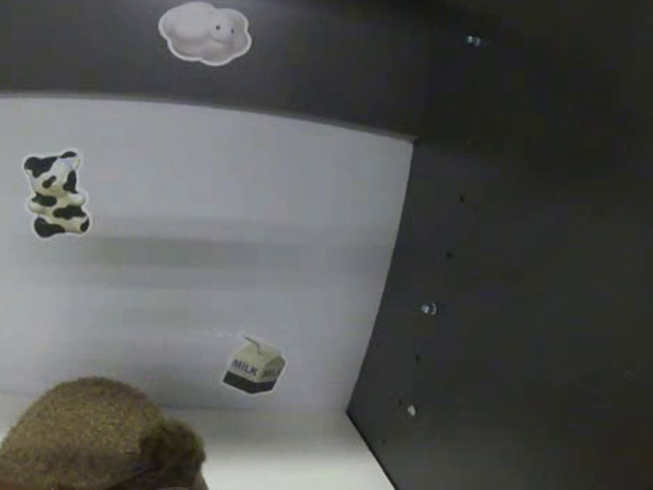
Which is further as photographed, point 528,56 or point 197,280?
point 197,280

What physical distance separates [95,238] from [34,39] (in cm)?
14.3

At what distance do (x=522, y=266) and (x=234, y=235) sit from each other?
16.5 cm

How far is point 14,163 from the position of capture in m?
0.205

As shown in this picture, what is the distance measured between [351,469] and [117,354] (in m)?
0.178

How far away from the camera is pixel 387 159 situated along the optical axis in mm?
294

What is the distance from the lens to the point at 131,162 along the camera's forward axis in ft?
0.761

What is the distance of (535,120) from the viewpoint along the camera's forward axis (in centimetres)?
19.2

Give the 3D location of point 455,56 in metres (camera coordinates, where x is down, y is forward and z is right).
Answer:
(-0.131, 0.250, 0.089)

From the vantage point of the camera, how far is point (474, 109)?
238 mm

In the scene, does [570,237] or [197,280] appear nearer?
[570,237]

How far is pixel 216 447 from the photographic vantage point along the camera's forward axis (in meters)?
0.251

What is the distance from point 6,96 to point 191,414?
0.266m

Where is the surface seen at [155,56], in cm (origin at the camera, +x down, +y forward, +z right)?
(-12.5, 22.2, -8.8)

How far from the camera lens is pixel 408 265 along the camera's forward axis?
0.966ft

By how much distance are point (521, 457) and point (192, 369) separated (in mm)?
214

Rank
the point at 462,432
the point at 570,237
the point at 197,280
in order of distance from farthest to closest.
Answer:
the point at 197,280 → the point at 462,432 → the point at 570,237

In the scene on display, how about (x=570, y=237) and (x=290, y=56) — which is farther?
(x=290, y=56)

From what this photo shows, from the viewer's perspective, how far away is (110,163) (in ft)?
0.747

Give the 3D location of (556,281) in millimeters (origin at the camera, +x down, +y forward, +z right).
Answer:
(14, 176, 101)

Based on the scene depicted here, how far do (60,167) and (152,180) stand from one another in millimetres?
54

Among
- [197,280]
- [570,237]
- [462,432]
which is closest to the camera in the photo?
[570,237]

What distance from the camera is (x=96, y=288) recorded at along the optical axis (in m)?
0.241
